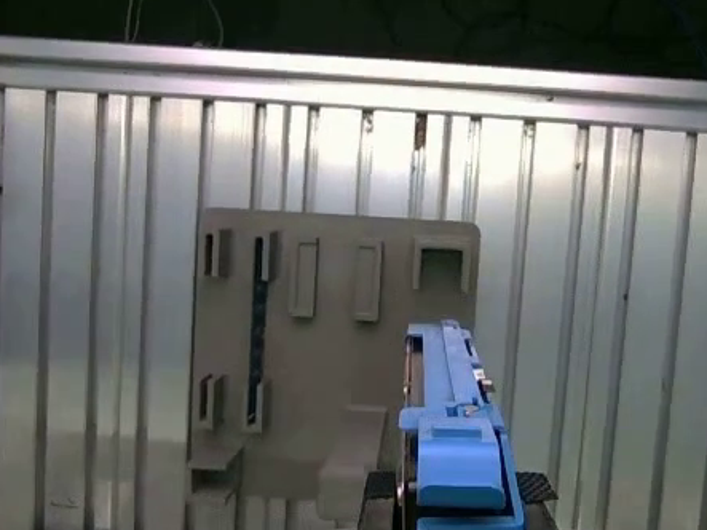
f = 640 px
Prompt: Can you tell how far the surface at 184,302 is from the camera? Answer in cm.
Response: Approximately 49.5 cm.

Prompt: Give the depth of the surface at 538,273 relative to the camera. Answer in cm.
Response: Approximately 46.4 cm.

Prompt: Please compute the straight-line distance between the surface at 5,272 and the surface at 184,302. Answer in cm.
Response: Approximately 14.1 cm.

